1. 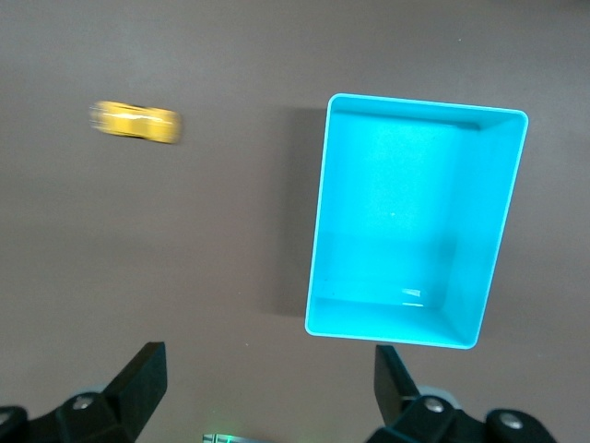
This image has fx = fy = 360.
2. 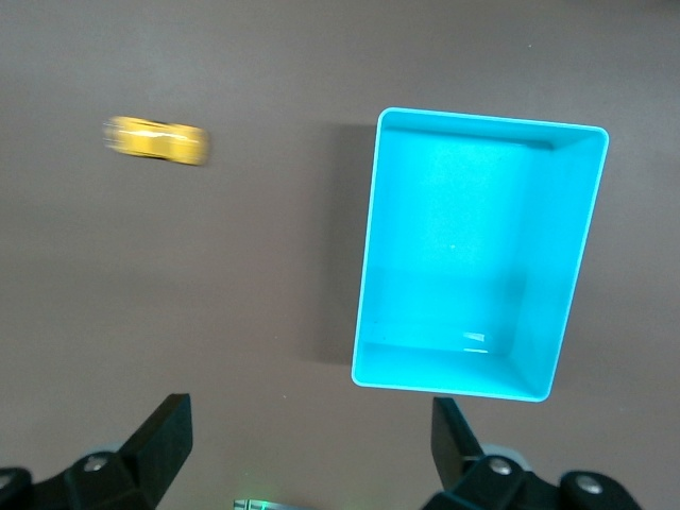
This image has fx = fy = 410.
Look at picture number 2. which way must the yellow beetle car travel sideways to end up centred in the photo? right
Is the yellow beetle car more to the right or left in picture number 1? left
